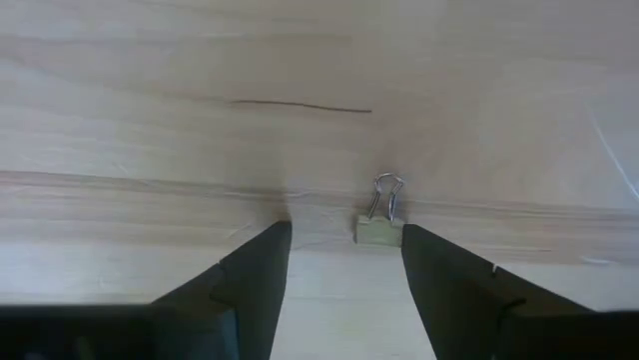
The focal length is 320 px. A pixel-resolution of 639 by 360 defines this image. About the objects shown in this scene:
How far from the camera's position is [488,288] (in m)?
0.06

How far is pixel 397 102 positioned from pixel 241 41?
44 mm

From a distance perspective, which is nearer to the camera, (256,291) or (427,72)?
(256,291)

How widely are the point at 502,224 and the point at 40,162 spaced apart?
138 millimetres

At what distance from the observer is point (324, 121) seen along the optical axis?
8.9 cm

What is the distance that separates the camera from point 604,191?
10.6cm

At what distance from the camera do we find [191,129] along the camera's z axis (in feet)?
0.29

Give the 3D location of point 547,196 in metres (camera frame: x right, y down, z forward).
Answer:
(0.074, 0.005, 0.105)

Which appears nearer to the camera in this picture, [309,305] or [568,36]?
[568,36]

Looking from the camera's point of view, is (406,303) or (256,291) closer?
(256,291)

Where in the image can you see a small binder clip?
(380, 222)

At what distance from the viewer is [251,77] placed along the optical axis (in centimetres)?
8.4

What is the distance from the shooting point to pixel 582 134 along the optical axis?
97 mm

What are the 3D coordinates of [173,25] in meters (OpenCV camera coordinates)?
(-0.035, -0.038, 0.078)

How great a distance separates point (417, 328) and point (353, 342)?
0.03m

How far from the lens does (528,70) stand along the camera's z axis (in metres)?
0.09

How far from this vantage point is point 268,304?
3.00 inches

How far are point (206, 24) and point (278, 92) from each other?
0.077 feet
